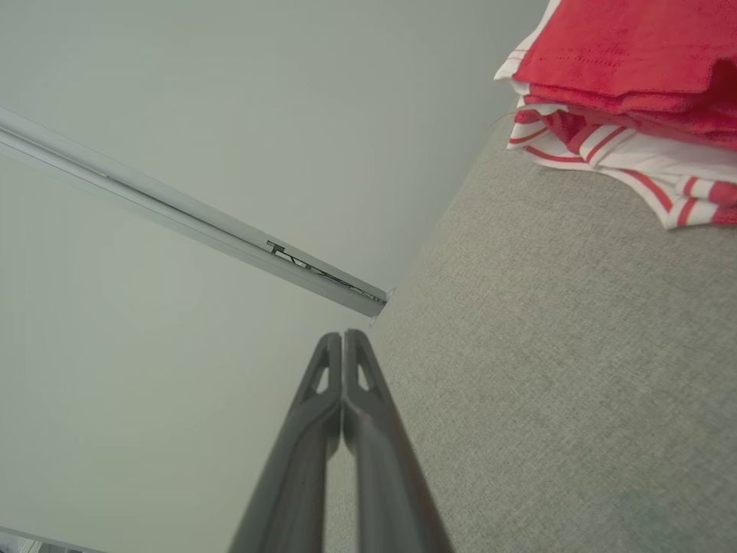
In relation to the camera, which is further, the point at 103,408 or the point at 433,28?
the point at 103,408

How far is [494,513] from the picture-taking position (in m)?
0.185

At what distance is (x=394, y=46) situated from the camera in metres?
0.639

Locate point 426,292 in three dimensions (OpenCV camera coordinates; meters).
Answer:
(0.056, 0.016, 0.380)

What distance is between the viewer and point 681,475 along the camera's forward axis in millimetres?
134

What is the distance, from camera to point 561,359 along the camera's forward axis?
199 millimetres

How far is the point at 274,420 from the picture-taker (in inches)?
33.37

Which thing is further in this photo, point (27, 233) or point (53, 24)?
point (27, 233)

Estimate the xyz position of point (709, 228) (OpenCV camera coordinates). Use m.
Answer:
(0.143, -0.020, 0.169)

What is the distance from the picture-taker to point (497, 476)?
0.195 m

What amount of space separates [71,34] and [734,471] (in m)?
0.835

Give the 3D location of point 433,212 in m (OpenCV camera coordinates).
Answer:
(0.120, -0.120, 0.742)

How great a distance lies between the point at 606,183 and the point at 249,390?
2.510 ft

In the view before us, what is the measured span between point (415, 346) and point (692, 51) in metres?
0.251

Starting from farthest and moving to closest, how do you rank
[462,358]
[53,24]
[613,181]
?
[53,24] → [462,358] → [613,181]

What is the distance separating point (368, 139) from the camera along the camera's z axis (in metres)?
0.680

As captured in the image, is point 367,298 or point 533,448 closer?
point 533,448

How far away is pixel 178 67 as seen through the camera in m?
0.595

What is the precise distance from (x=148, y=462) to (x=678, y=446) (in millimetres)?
1019

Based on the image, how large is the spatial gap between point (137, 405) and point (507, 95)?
3.136 feet

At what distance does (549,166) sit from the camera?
0.289 metres

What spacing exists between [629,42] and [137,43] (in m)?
0.666

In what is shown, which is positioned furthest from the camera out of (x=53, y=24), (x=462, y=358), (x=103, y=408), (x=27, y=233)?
(x=103, y=408)
